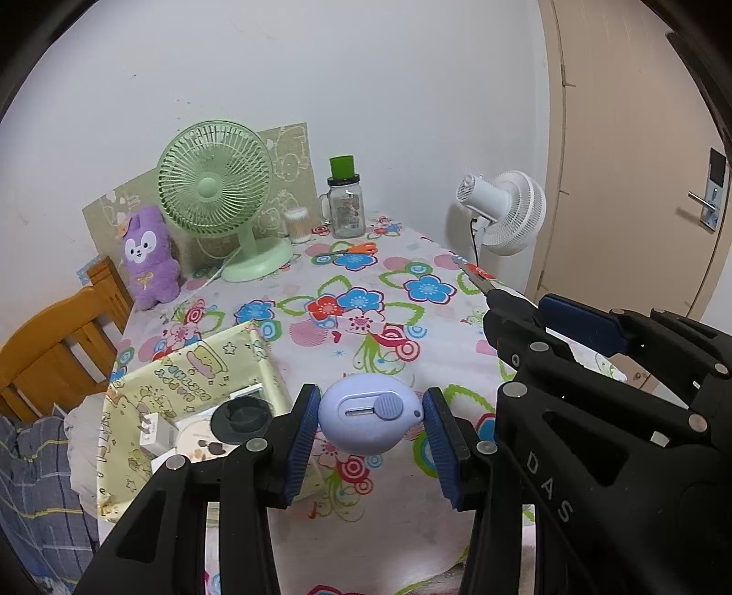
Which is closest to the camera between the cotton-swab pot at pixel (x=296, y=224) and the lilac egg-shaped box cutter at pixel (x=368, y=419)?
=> Closer: the lilac egg-shaped box cutter
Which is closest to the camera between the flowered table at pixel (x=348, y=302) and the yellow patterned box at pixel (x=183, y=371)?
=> Closer: the yellow patterned box
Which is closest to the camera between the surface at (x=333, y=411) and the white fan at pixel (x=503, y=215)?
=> Closer: the surface at (x=333, y=411)
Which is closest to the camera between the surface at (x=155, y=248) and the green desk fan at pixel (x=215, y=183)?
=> Closer: the green desk fan at pixel (x=215, y=183)
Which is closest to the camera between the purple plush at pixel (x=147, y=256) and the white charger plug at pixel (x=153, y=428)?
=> Closer: the white charger plug
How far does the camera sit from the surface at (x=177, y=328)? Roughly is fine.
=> It's roughly 42cm from the lens.
